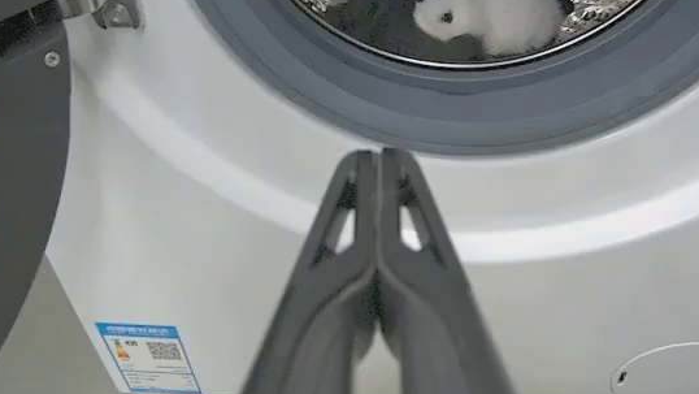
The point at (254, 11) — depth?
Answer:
~35.4 centimeters
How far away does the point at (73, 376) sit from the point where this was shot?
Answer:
~67.7 centimeters
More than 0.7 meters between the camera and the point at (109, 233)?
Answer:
no
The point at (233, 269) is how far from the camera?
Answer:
~47.9 centimeters
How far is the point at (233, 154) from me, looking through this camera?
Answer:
~42.3 centimeters
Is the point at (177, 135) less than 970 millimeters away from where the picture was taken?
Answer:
yes
